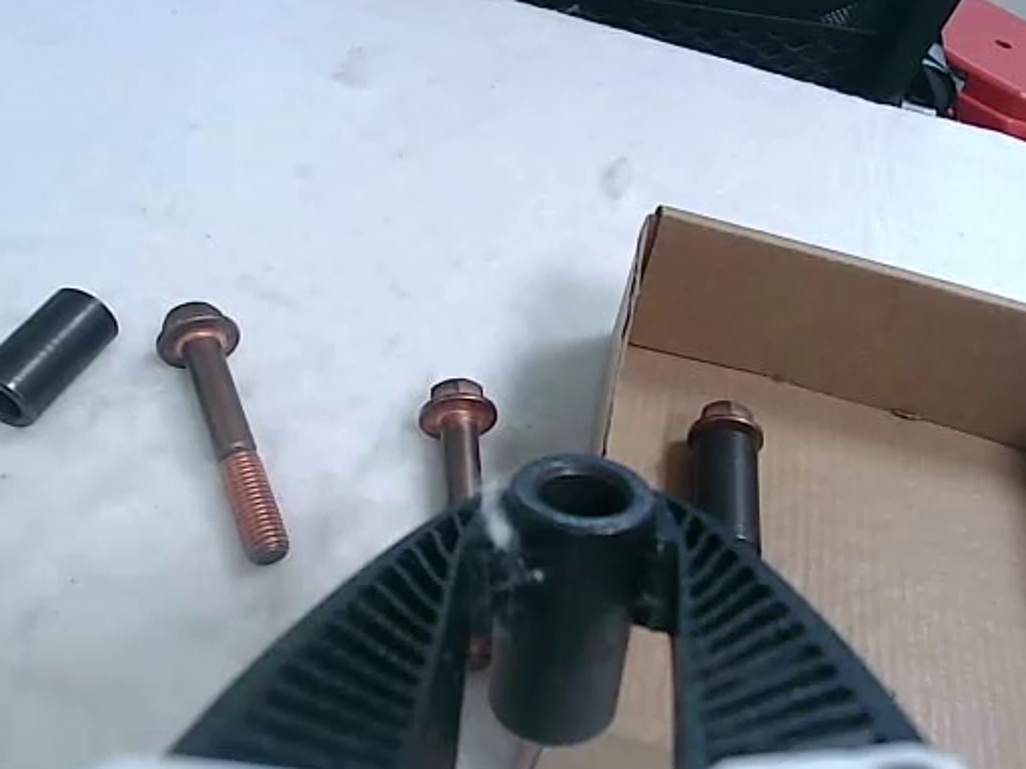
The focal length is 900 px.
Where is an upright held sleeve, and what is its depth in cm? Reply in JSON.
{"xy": [572, 597], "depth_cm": 12.2}
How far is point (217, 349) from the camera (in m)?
0.278
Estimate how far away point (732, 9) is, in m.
0.760
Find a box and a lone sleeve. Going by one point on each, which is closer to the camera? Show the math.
Box: pixel (888, 327), depth ~ 32.1 cm
Lone sleeve: pixel (41, 357), depth ~ 25.3 cm
Comparison: 25.3 < 32.1
Answer: lone sleeve
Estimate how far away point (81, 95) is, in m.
0.365
